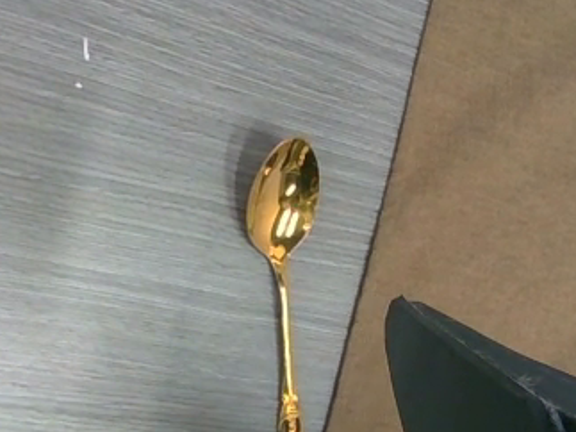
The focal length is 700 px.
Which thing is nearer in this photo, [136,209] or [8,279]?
[8,279]

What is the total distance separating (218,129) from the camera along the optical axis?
35.9cm

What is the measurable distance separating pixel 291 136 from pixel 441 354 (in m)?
0.269

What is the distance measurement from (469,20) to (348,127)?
10.7 centimetres

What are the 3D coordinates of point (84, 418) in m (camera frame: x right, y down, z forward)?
(-0.100, 0.100, 0.334)

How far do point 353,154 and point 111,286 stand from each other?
0.508 feet

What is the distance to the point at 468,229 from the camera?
0.445 metres

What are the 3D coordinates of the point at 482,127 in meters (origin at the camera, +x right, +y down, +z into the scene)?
(0.117, -0.054, 0.445)

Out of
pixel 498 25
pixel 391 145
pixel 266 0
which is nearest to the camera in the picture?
pixel 266 0

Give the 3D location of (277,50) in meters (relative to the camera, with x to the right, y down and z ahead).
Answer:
(-0.006, -0.087, 0.373)

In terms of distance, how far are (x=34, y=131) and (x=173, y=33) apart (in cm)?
8.5

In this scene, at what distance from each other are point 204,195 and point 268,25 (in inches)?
3.76

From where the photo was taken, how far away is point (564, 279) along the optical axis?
0.488 metres

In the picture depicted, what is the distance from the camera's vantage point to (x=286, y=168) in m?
0.345

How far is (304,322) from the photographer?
392 mm

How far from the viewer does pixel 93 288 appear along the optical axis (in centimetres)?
33.2

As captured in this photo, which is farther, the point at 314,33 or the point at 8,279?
the point at 314,33

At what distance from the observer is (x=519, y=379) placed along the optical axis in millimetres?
100

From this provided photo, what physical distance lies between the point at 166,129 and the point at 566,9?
0.282m

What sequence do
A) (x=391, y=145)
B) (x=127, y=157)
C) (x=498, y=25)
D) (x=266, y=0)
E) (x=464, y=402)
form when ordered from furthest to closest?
(x=498, y=25) > (x=391, y=145) > (x=266, y=0) > (x=127, y=157) > (x=464, y=402)

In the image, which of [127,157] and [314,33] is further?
[314,33]

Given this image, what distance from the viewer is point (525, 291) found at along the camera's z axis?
472 millimetres

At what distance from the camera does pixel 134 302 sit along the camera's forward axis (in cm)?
34.3
